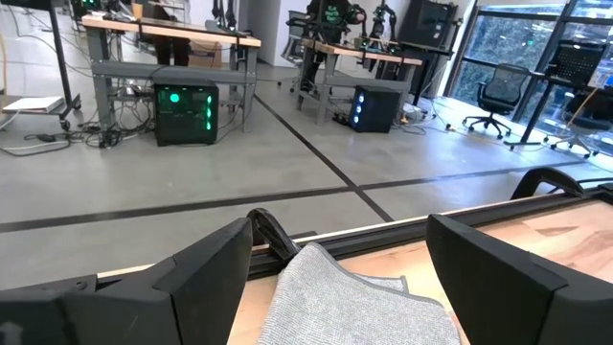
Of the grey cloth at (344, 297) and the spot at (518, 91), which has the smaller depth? the grey cloth at (344, 297)
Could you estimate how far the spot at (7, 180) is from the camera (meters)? 1.672 meters
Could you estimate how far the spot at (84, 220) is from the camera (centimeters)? 150.6 centimeters
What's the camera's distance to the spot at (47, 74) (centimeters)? 294.7 centimeters
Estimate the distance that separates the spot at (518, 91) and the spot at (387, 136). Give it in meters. 1.955 meters
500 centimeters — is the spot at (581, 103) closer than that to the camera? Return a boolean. true
